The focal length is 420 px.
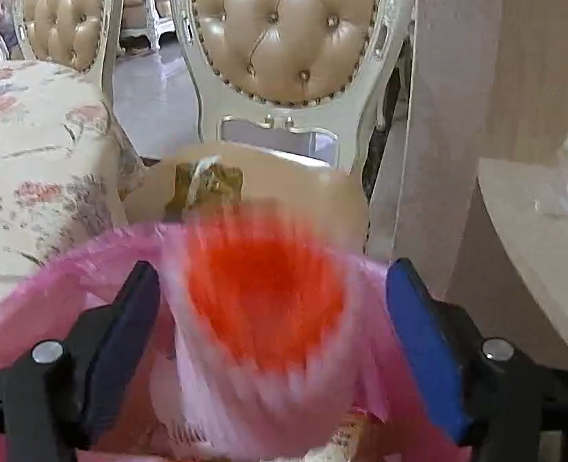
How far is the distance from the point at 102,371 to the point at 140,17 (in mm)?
4117

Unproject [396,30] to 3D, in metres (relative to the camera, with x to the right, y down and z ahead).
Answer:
(0.212, -0.363, 0.697)

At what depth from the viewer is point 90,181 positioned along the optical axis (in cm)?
31.9

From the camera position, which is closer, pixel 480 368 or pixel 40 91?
pixel 480 368

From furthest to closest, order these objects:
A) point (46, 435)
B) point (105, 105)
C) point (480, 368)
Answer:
point (105, 105) → point (480, 368) → point (46, 435)

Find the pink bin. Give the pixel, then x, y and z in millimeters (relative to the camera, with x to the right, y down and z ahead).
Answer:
(1, 328), at (-137, 54, 171)

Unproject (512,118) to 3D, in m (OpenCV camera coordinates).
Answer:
(0.155, -0.070, 0.248)

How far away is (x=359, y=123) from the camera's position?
0.826 m

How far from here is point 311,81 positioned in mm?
823

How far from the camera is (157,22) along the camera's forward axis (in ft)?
11.059

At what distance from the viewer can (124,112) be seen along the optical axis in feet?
9.103

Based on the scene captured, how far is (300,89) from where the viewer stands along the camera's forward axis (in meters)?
0.844

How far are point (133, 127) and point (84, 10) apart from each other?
5.113 ft

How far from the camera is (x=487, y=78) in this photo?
24.4cm

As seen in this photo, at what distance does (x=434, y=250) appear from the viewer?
0.347 meters

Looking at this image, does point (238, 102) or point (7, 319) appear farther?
point (238, 102)

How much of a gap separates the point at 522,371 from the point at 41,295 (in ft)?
0.692

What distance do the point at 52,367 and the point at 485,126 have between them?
0.284 metres
